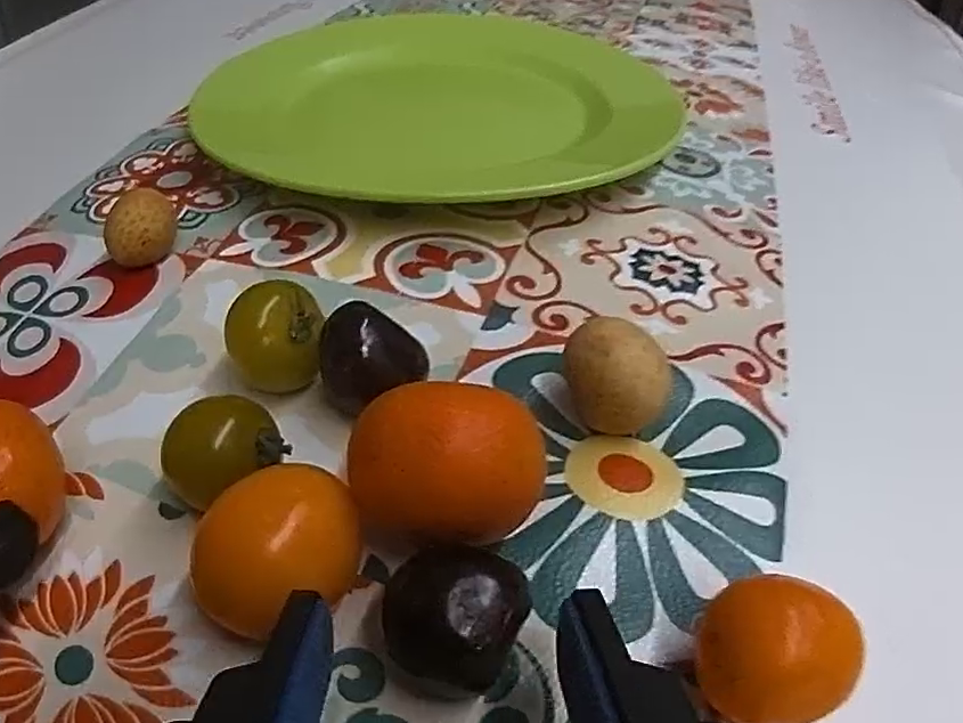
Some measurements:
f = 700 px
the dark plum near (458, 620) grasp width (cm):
2.6
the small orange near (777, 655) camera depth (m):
0.111
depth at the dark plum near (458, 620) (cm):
12.1
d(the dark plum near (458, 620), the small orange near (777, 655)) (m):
0.058
